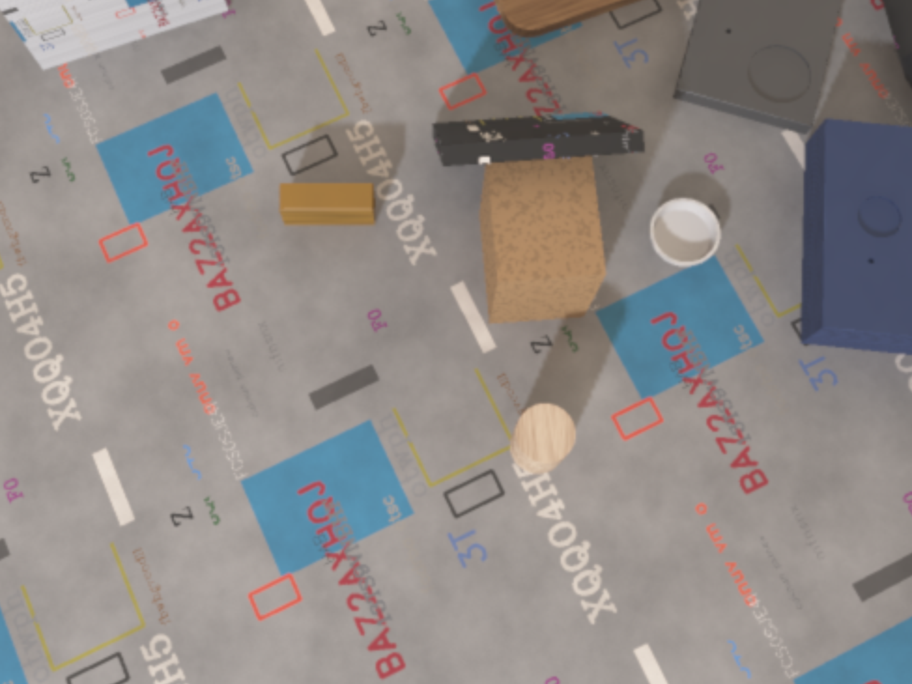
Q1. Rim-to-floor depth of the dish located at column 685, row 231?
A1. ~0.012 m

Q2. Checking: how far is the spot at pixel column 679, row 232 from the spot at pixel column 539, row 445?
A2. ~0.218 m

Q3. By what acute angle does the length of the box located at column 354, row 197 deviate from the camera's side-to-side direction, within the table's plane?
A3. ~0°

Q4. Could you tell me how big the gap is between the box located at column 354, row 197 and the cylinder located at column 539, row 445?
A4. ~0.190 m

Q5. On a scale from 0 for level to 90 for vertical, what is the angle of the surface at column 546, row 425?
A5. ~0°

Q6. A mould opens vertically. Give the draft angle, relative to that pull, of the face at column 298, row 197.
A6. ~90°

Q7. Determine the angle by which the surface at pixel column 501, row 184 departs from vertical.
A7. ~90°

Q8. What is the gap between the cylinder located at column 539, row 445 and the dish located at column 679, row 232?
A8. ~0.151 m

